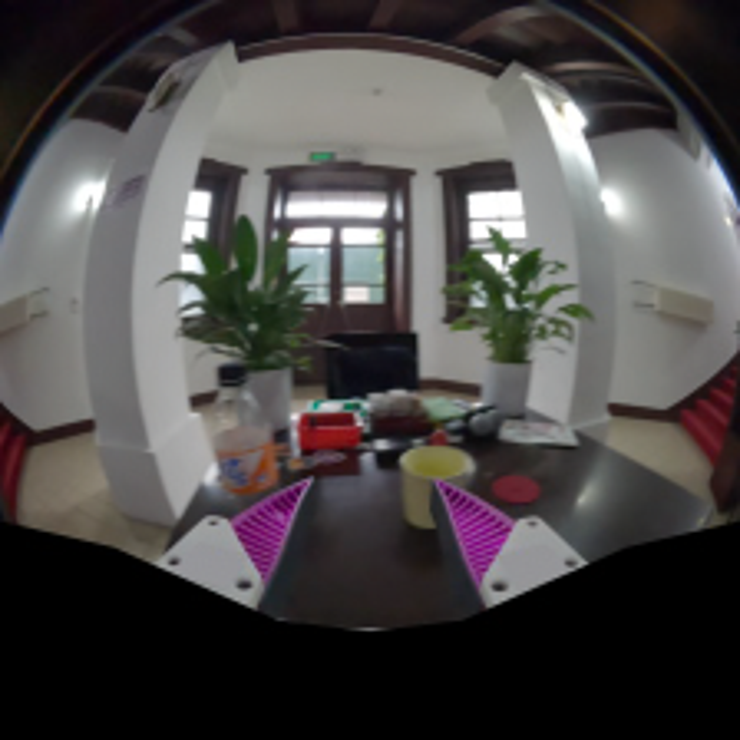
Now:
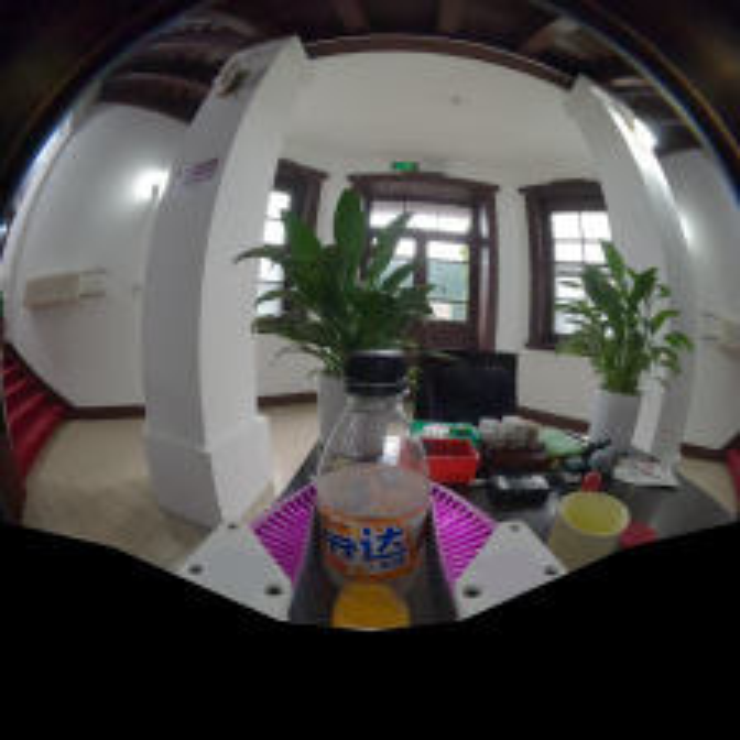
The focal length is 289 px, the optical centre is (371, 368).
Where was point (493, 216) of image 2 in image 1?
[408, 199]
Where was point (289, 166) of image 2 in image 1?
[210, 164]
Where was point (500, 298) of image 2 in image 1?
[415, 279]
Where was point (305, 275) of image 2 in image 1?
[212, 291]
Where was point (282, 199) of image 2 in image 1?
[203, 198]
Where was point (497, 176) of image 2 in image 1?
[414, 161]
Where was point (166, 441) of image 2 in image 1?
[117, 447]
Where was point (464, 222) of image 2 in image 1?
[380, 207]
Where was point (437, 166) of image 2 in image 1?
[354, 154]
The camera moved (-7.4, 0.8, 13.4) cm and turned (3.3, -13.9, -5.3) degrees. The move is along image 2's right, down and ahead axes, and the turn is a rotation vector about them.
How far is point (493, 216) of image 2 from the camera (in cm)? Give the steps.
Same point in image 1: (408, 199)
Lens distortion: too large to triangulate
Estimated depth ≈ 310.5 cm
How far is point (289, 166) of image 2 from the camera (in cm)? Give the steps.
Same point in image 1: (210, 164)
Lens distortion: too large to triangulate
Estimated depth ≈ 290.3 cm
